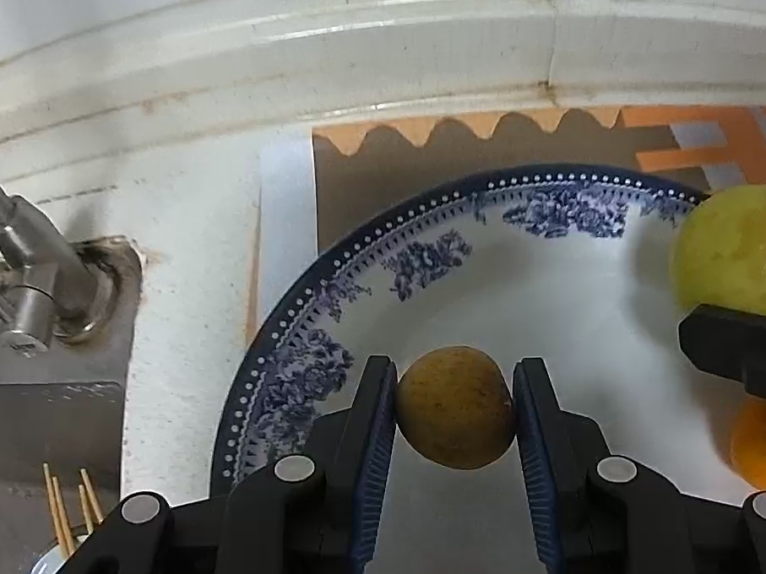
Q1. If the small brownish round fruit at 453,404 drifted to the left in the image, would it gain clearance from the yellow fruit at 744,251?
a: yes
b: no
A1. a

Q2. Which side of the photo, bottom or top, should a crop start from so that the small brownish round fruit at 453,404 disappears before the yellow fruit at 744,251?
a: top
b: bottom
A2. b

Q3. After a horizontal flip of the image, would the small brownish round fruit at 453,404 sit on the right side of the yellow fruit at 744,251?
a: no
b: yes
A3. b

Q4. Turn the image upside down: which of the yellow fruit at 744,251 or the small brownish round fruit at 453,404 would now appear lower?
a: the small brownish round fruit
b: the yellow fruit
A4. b

